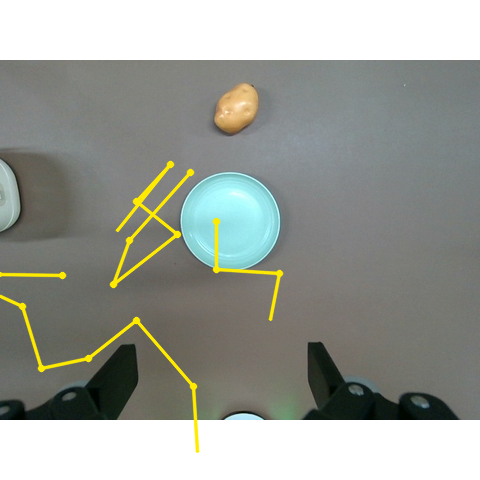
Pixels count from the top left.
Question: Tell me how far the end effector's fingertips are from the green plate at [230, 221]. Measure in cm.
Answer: 44.3

